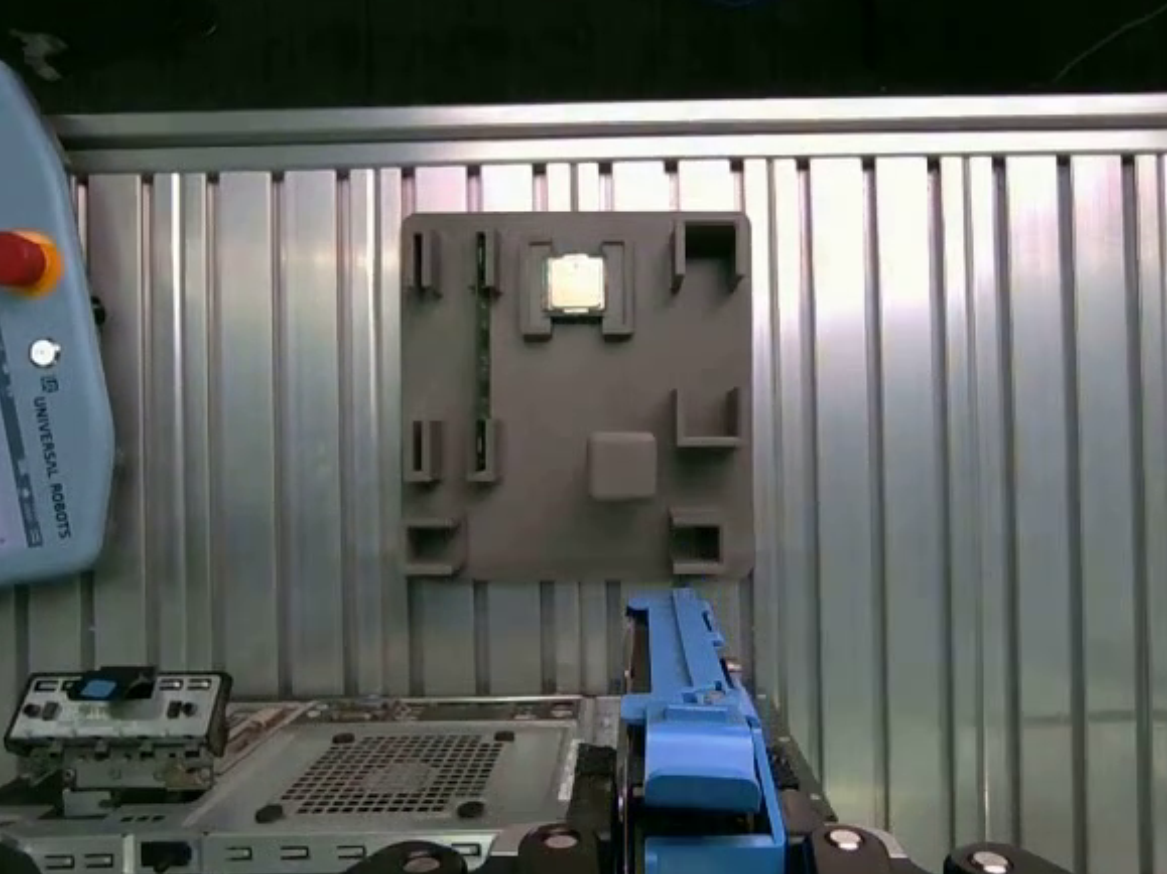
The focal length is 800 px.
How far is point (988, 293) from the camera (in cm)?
47.8
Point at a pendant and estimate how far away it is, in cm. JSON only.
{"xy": [33, 357], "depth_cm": 43.4}
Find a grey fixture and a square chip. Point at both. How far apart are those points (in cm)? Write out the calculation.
Grey fixture: at (579, 399), depth ≈ 46.5 cm
Square chip: at (579, 282), depth ≈ 45.5 cm
Offset across the image ≈ 6.6 cm
Depth offset = 46.5 − 45.5 = 1.0 cm
Total distance = √(offset across the image² + depth offset²) = √(6.6² + 1.0²) = 6.7 cm
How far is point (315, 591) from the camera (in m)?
0.473
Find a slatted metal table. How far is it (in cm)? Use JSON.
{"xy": [1000, 460], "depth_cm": 47.6}
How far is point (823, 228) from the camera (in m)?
0.478
